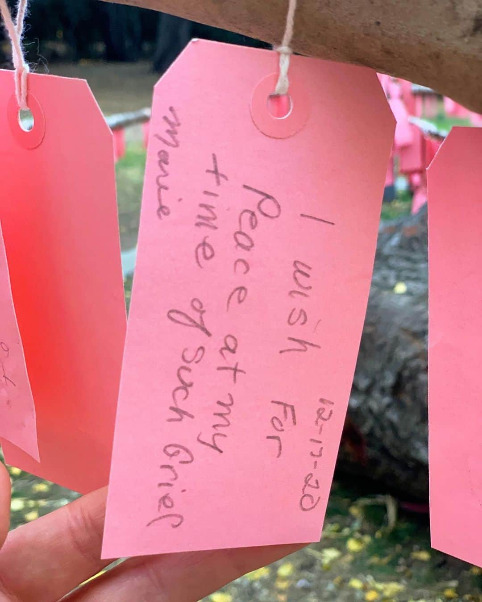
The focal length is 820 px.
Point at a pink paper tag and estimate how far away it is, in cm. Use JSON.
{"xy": [243, 301], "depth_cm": 19.8}
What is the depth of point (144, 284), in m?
0.194
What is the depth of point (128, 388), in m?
0.196
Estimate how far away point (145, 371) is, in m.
0.196
